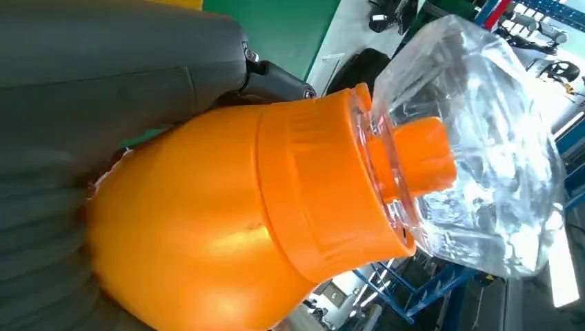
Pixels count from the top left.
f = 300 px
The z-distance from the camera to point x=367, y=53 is 85.2 centimetres.
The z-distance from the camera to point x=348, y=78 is 84.3 centimetres.
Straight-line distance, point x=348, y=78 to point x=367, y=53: 9.6 centimetres.
